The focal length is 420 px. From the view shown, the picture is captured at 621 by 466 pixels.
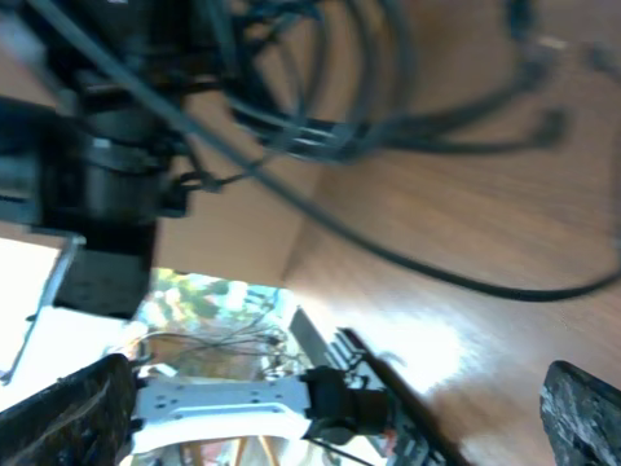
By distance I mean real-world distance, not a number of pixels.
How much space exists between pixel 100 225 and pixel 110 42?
0.410 ft

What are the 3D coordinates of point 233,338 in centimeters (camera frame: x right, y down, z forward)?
(-50.3, 69.9, 283.5)

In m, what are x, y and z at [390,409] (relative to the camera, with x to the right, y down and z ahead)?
(0.114, 0.251, 0.589)

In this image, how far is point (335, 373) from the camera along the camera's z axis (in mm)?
571

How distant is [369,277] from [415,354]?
190mm

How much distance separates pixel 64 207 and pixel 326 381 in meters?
0.40

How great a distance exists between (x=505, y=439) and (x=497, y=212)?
280 mm

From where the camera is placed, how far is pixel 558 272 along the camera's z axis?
1.494 ft

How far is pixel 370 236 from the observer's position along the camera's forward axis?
2.646 feet

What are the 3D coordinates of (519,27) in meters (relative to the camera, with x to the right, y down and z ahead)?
(0.312, -0.306, 0.599)

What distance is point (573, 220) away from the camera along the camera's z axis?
1.490 feet

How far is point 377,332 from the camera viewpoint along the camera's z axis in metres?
0.71

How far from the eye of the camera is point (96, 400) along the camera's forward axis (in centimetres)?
8.3

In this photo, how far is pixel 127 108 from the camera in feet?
0.70

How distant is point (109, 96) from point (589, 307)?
463 mm

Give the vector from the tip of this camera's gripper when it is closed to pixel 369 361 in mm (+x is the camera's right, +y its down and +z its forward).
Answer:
(95, 186, 621)

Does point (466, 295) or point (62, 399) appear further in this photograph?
point (466, 295)

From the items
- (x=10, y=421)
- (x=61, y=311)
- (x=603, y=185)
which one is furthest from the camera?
(x=603, y=185)

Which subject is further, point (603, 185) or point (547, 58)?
point (547, 58)

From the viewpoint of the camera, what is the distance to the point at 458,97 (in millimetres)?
680

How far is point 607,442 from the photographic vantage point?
7.0cm

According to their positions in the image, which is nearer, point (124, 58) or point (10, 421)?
point (10, 421)

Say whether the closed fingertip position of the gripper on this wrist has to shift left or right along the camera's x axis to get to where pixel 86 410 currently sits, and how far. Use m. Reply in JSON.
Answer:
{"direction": "left", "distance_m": 0.048}

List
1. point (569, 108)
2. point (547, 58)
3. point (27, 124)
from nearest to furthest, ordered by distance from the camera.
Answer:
point (27, 124) → point (569, 108) → point (547, 58)

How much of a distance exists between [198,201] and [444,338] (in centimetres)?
64.0

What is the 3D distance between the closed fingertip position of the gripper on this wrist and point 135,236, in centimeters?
23.0

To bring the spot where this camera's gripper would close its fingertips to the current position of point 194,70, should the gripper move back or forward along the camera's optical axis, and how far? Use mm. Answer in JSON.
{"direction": "forward", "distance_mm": 115}
